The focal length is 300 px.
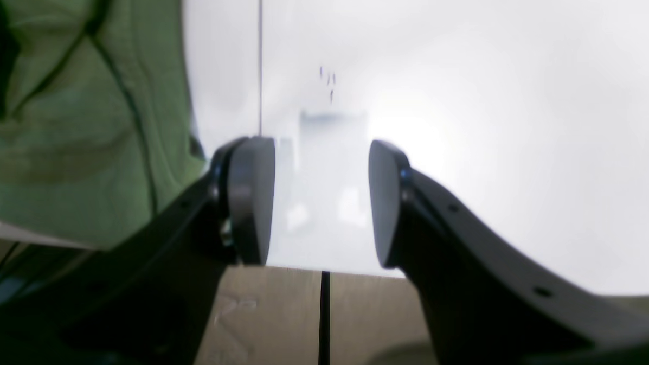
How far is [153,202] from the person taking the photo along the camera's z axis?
0.591ft

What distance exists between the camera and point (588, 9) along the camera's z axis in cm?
13.7

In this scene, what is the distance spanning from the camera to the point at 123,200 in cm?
18.0

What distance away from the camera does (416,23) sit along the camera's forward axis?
0.139m

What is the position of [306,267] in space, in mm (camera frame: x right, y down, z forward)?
(-13, 57, 200)

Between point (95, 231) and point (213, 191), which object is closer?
point (213, 191)

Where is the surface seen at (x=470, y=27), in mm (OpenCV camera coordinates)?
(68, -72, 140)

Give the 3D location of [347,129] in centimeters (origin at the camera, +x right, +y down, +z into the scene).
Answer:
(1.2, -2.8, 16.0)

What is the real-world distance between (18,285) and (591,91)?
437mm

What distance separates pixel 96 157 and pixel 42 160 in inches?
1.34

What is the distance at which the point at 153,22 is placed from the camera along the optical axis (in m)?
0.139

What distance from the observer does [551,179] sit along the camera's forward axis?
17.2cm

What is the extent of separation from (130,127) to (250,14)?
8.9cm

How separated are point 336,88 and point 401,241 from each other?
0.301 ft

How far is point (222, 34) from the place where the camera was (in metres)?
0.141

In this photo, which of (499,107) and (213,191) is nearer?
(213,191)

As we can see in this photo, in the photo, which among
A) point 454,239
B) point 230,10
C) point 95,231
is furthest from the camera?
point 95,231

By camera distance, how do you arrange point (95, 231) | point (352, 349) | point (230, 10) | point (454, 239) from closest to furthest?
point (454, 239) < point (230, 10) < point (95, 231) < point (352, 349)

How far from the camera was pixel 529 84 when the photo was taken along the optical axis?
15.1 centimetres

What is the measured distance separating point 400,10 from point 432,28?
17mm

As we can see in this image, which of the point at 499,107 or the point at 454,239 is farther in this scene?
the point at 499,107

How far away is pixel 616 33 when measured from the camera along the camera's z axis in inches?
5.55

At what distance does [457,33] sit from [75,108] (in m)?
0.200
